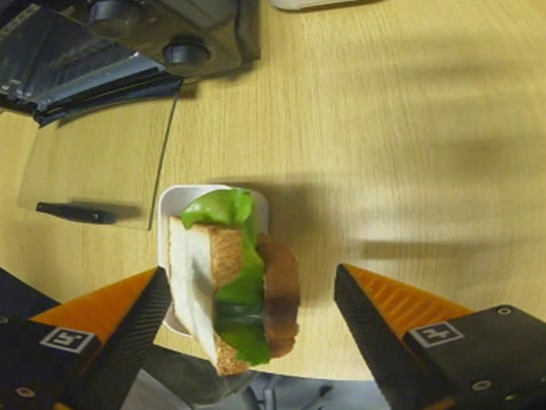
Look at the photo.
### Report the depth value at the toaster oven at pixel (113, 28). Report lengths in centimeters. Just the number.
15.8

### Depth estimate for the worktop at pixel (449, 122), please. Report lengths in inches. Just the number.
8.6

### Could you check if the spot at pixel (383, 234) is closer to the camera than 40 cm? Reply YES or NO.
YES

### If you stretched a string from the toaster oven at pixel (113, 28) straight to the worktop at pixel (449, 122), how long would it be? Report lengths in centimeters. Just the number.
25.6

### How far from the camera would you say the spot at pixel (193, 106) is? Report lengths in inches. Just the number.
11.8

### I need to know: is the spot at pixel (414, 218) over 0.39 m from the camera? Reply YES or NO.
NO

